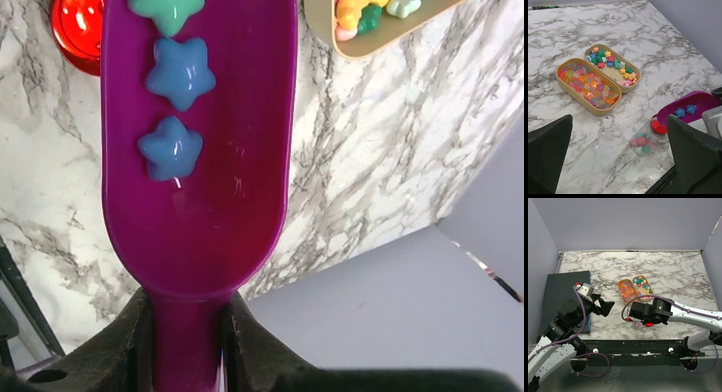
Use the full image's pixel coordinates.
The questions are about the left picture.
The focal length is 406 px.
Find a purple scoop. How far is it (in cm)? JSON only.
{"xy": [198, 186], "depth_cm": 13.6}
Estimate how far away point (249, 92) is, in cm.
12.5
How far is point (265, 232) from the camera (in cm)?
12.7
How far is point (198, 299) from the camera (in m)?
0.124
